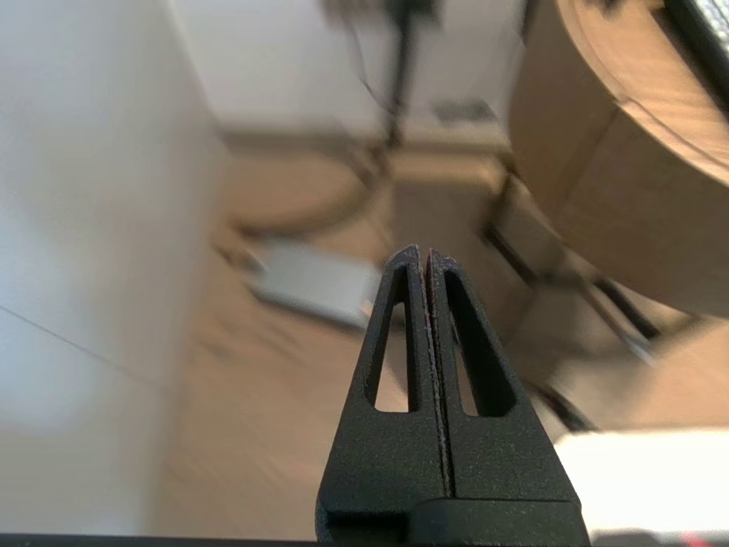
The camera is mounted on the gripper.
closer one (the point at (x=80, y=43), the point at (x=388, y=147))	The point at (x=80, y=43)
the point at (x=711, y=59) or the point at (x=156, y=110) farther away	The point at (x=156, y=110)
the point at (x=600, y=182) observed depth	40 centimetres
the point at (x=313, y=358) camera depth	93 centimetres
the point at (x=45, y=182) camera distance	54 centimetres
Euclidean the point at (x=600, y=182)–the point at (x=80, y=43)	59 centimetres
